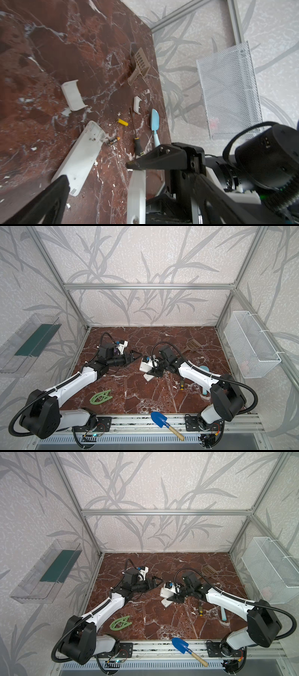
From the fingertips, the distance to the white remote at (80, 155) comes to 0.179 m.
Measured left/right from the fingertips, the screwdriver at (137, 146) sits 0.019 m right.
